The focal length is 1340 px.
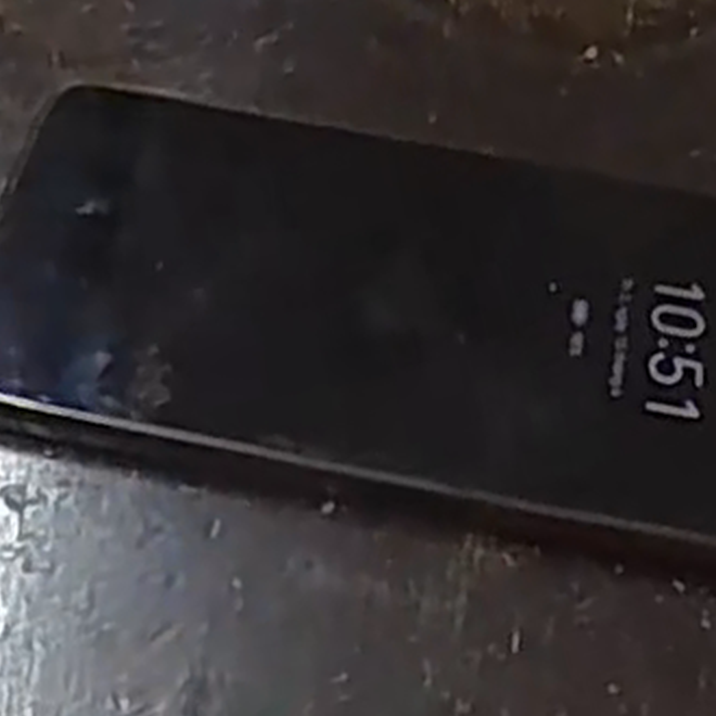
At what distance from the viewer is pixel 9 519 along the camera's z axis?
237 millimetres

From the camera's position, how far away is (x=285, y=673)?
226mm

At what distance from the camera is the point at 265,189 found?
0.26 metres

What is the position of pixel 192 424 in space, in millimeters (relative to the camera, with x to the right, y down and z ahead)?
(-29, 11, 234)

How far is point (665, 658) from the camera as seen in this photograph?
231 mm

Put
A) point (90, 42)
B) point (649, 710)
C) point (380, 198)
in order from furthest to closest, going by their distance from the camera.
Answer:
point (90, 42), point (380, 198), point (649, 710)

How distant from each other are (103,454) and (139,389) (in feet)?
0.04

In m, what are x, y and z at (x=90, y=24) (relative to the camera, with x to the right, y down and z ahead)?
(-0.060, -0.075, 0.295)

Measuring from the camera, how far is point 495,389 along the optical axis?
0.784 ft

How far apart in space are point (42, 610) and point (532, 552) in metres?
0.08

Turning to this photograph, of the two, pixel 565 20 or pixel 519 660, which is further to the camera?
pixel 565 20

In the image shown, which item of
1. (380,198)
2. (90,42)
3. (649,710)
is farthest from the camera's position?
(90,42)

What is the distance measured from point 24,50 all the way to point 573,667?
17.2 cm

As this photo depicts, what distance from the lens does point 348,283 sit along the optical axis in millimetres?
250

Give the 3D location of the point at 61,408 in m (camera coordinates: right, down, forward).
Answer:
(-0.052, 0.009, 0.237)

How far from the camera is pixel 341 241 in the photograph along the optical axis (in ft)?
0.84

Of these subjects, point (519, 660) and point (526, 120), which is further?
point (526, 120)

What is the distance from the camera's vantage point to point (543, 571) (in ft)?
0.78

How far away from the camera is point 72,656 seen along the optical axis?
22.7 cm

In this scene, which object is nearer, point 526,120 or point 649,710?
point 649,710

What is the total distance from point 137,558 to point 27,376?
0.04 m

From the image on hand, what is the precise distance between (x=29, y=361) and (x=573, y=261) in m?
0.10

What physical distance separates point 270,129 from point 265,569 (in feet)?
0.29
